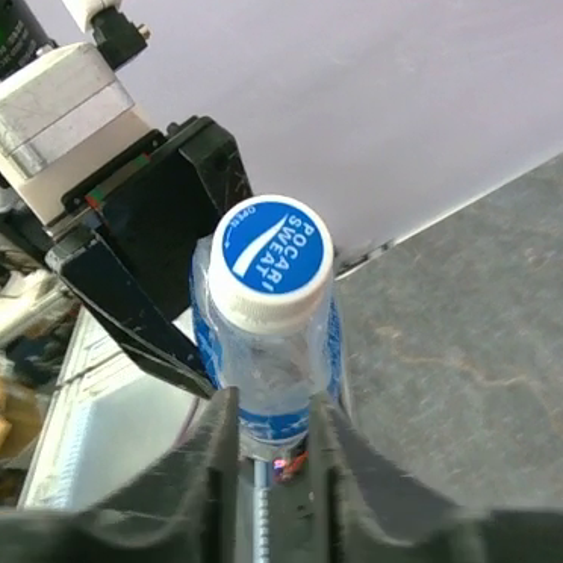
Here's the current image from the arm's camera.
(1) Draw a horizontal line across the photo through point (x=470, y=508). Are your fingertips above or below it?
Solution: In the photo, the fingertips are above point (x=470, y=508).
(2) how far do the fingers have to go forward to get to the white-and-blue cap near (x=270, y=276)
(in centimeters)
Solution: It's 1.8 centimeters.
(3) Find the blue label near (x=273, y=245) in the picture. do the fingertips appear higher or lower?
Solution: In the picture, the fingertips appear lower than the blue label near (x=273, y=245).
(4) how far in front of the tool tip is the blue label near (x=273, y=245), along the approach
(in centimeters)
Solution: Still 2.5 centimeters.
